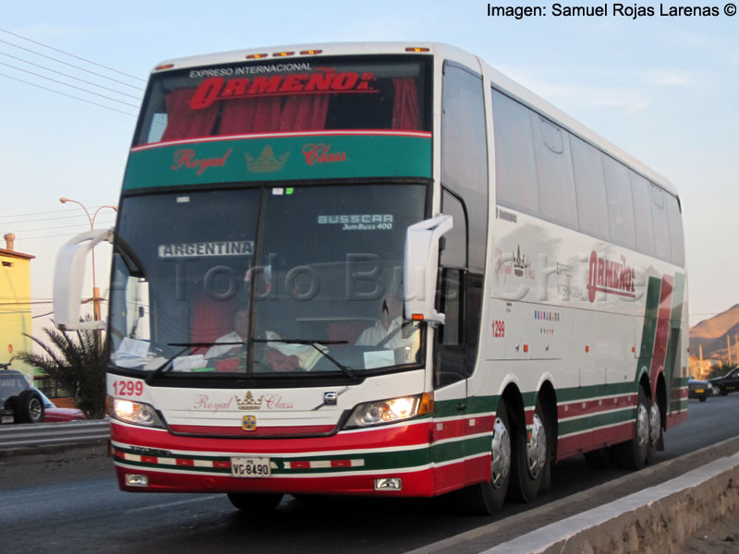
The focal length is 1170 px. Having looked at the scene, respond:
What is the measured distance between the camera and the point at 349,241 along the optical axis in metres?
8.64

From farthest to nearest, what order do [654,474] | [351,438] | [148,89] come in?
[654,474]
[148,89]
[351,438]

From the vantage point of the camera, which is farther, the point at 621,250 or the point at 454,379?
the point at 621,250

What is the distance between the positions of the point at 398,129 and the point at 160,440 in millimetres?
2953

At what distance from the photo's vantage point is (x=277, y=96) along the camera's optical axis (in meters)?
9.37

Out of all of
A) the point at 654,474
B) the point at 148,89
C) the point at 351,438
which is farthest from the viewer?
the point at 654,474

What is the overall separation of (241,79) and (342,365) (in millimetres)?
2678

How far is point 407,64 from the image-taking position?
929 centimetres

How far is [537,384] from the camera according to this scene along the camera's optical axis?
11.4 meters

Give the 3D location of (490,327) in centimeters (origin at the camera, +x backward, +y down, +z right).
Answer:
(-1003, 43, 103)

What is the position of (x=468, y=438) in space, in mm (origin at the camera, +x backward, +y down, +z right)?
(-9383, 1289, 794)

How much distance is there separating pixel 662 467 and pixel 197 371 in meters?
6.35

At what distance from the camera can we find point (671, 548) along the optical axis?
25.5 ft

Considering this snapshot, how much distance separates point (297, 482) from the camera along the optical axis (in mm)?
8328

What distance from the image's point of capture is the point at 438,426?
868 centimetres

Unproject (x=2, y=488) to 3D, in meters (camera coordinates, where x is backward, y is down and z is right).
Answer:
(-13.94, 2.52, -4.36)

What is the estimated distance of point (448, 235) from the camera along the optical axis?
9.03m

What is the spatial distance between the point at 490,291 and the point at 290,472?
2.69m

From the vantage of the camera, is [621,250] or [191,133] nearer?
[191,133]

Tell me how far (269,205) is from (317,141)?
64 cm

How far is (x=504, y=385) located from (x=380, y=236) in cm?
243

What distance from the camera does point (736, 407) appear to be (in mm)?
39750
